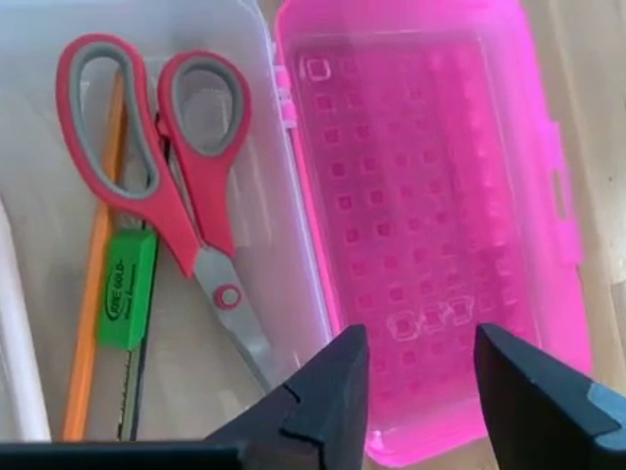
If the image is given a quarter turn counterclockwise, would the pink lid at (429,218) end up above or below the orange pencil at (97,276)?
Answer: above
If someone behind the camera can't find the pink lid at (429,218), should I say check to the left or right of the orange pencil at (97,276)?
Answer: right
